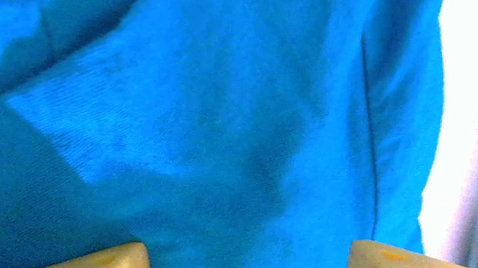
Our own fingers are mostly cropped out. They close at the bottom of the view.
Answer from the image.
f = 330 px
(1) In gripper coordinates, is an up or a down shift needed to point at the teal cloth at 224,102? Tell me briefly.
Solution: Go up.
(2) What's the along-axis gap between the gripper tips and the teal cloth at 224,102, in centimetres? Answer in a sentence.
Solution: In the pointing direction, the distance still to close between the jaws and the teal cloth at 224,102 is 1.9cm.
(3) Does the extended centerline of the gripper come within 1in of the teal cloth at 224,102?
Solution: Nope.
